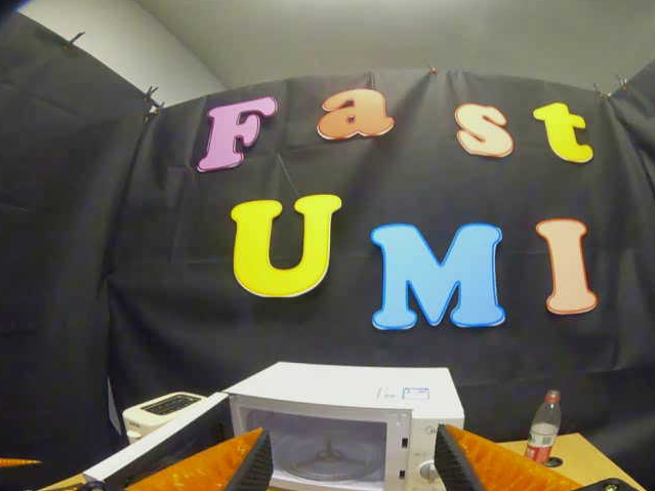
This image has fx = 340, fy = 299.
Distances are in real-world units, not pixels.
How far is the spot at <152, 215> from the spot at <352, 404>? A rough figure will do.
Answer: About 94 cm apart.
How far is the spot at <520, 145> from the spot at <498, 76>? A rough figure will do.
Answer: About 37 cm apart.
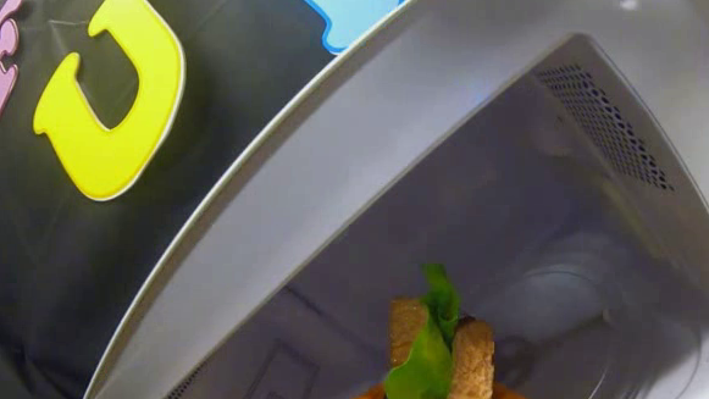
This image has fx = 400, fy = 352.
How far is the spot at <137, 171> from the spot at <97, 227>? A rough figure will do.
Answer: About 14 cm apart.
How far is the spot at <188, 255> from the spot at <128, 110>? A rough figure will do.
Answer: About 46 cm apart.
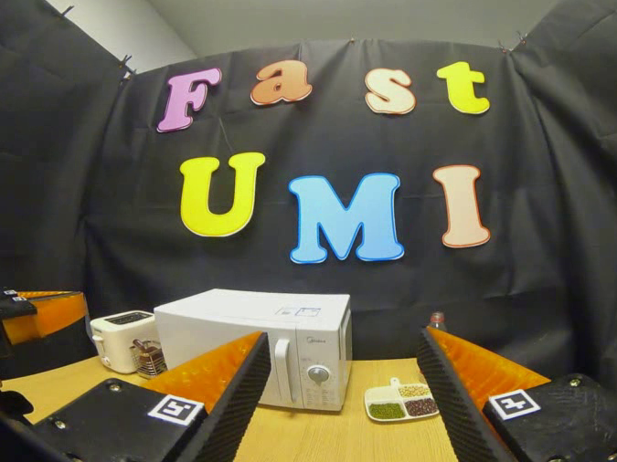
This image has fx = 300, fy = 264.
How far is the spot at <354, 202> from the spot at <292, 296>? A rough figure will do.
Answer: About 37 cm apart.
How far is the spot at <289, 189> from the spot at <523, 240>? A rough figure will do.
Answer: About 79 cm apart.
